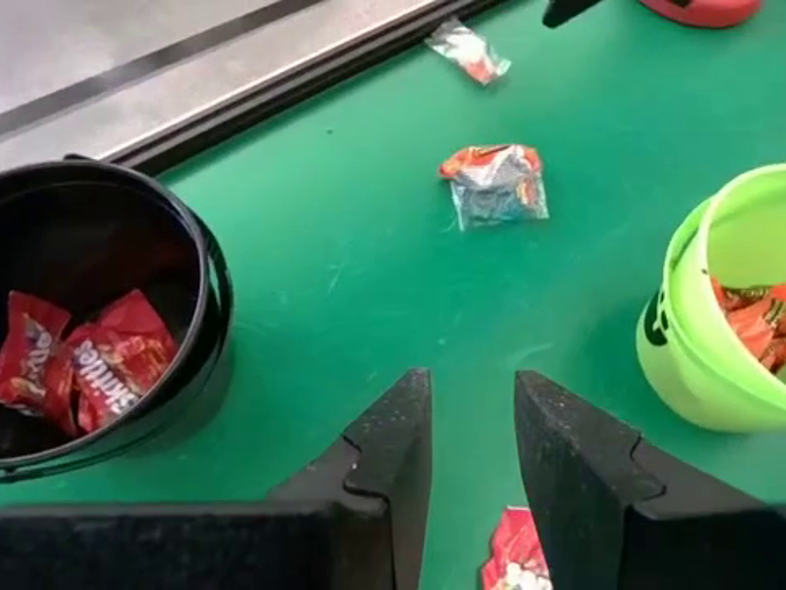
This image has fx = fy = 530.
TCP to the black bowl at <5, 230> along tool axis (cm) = 17.1
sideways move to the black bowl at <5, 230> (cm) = left 23.0
